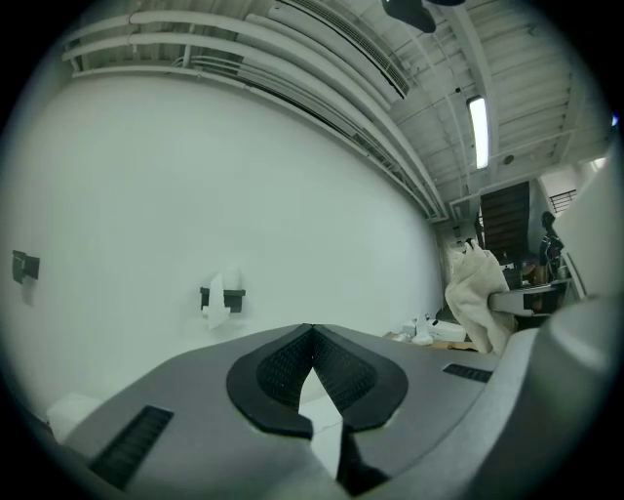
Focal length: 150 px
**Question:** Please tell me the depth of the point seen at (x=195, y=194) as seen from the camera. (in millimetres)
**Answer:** 589 millimetres

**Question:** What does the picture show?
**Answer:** A fisheye view past a gripper's dark jaws toward a large white wall and a ceiling with pipes and a bright light.

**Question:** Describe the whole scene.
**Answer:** A grey gripper with black ridged jaws fills the bottom of a round fisheye view, facing a big white wall with two small dark fixtures on it. White pipes run along the ceiling, where a long light is on. To the right, a cream-coloured fabric item hangs in a cluttered area with a dark staircase-like structure behind it.

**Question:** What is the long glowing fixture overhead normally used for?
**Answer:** It is used to light up the room.

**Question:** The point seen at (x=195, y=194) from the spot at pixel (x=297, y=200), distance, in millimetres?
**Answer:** 595 millimetres

